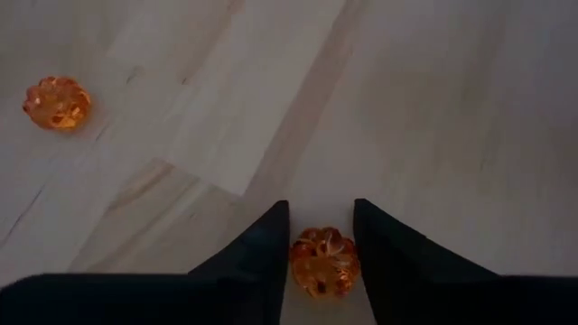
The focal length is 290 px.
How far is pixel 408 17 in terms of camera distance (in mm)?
124

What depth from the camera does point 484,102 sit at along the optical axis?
113 millimetres

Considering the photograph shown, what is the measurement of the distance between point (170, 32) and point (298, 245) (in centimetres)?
10.4

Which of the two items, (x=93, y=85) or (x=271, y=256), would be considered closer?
(x=271, y=256)

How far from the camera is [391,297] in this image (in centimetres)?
7.4

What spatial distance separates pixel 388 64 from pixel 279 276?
0.299 feet

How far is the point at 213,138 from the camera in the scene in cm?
11.2

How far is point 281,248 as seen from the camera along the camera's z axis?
0.272ft

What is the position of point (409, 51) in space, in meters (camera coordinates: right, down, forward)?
(0.048, -0.046, 0.119)

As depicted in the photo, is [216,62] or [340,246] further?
[216,62]

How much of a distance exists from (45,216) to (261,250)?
0.298 ft

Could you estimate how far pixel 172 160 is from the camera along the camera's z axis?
0.110 m

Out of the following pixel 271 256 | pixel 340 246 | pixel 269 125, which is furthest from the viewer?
pixel 269 125

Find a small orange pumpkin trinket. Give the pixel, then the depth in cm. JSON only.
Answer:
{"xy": [322, 262], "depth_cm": 9.0}

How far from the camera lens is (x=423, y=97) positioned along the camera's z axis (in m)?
0.114

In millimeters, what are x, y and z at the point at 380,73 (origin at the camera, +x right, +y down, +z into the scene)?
(36, -36, 117)

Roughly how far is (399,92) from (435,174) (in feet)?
0.115

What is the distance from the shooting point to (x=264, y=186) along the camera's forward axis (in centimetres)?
10.5
